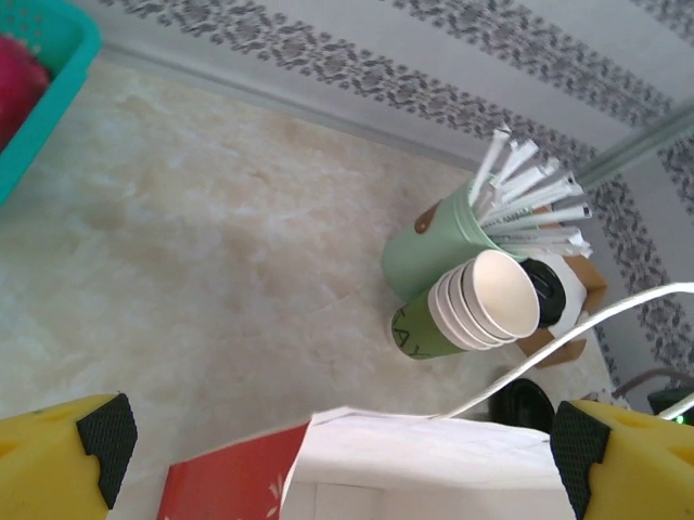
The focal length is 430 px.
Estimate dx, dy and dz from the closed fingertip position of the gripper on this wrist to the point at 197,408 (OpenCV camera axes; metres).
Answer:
(-0.127, 0.095, 0.283)

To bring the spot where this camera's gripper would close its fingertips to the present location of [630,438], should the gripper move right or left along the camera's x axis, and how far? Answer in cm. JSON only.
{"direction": "right", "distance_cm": 4.9}

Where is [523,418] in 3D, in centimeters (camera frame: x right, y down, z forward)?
(23.3, 19.7, 53.8)

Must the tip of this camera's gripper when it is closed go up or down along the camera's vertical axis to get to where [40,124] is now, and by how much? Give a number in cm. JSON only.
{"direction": "up", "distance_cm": 13.5}

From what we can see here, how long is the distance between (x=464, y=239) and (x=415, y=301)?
0.277ft

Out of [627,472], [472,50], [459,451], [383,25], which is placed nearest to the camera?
[627,472]

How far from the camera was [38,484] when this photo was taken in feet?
0.221

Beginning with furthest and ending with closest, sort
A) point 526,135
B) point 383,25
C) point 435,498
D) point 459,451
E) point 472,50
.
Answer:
1. point 526,135
2. point 472,50
3. point 383,25
4. point 435,498
5. point 459,451

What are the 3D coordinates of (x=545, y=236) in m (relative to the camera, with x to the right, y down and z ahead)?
(0.214, -0.028, 0.441)

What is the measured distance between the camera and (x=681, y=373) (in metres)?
0.681

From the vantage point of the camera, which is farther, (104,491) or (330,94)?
(330,94)

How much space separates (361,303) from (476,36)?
378 millimetres

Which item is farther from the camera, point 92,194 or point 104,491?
point 92,194

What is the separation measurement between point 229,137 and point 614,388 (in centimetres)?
71.1

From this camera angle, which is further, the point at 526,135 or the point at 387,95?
the point at 526,135

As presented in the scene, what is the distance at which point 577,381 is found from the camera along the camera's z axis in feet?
2.132

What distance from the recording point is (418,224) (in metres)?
0.502

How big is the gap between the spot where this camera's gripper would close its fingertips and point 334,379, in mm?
371

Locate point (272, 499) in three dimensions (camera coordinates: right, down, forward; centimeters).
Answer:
(-2.6, 9.2, 16.5)

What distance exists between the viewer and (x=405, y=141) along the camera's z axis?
69.7 cm

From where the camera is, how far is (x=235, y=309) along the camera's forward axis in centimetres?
43.2

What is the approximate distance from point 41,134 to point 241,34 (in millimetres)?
295

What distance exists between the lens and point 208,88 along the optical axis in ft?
1.758

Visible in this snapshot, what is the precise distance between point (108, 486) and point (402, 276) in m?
0.456

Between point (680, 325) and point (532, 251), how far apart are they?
0.451 m

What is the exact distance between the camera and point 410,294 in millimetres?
531

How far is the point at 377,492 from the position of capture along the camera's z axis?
0.423 m
